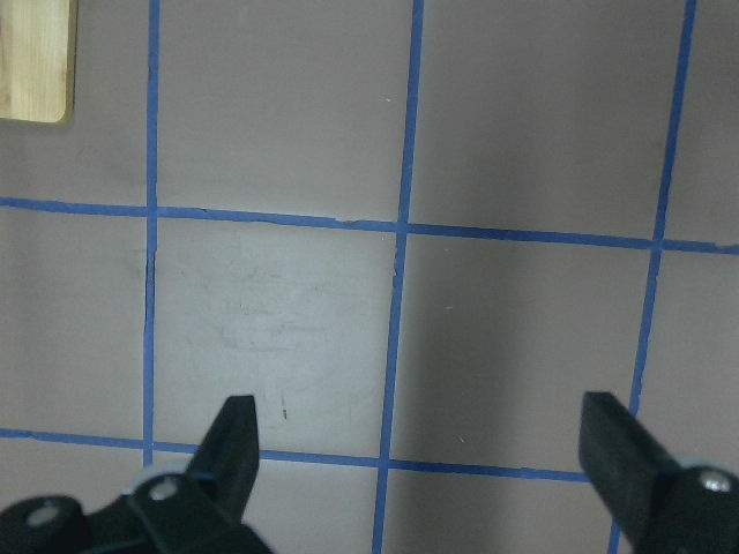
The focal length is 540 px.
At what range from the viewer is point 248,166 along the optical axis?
1.652 feet

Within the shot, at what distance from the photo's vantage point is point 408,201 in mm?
504

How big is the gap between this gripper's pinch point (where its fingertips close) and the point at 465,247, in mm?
363

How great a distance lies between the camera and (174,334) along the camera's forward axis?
527 millimetres

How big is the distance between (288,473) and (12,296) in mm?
322

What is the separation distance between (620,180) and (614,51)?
11.5 centimetres

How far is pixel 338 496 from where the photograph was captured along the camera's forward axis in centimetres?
54.7

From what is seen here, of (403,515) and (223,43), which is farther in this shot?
(403,515)

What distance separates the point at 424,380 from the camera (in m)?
0.528

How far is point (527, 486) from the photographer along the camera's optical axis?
541 millimetres

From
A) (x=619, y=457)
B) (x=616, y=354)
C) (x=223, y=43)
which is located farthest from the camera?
(x=616, y=354)

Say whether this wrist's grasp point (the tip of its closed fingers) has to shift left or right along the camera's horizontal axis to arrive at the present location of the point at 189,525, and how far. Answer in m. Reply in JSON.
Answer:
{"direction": "left", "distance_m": 0.042}

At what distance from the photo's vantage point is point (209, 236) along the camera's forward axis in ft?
1.684

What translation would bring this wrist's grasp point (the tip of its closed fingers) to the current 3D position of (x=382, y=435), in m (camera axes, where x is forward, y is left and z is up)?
(0.378, 0.008, -0.121)

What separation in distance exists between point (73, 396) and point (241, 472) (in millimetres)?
497

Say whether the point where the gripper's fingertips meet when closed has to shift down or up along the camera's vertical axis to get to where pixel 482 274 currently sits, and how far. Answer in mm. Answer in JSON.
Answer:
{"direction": "up", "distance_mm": 39}

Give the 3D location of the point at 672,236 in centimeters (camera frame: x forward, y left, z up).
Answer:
(50.4, -27.4, 3.6)

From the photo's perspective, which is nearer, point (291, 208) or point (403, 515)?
point (291, 208)

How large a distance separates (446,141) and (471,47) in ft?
0.278

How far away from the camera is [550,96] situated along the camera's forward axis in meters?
0.488

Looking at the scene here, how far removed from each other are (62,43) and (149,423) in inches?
14.41

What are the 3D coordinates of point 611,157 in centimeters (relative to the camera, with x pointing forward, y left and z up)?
(49.5, -21.3, 10.8)

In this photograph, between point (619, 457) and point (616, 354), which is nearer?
point (619, 457)

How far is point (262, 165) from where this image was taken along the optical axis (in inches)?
19.81

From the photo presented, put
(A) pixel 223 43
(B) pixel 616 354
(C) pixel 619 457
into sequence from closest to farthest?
(C) pixel 619 457
(A) pixel 223 43
(B) pixel 616 354

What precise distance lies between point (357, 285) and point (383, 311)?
0.035 m

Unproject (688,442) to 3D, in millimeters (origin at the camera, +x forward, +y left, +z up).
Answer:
(531, -306, -166)
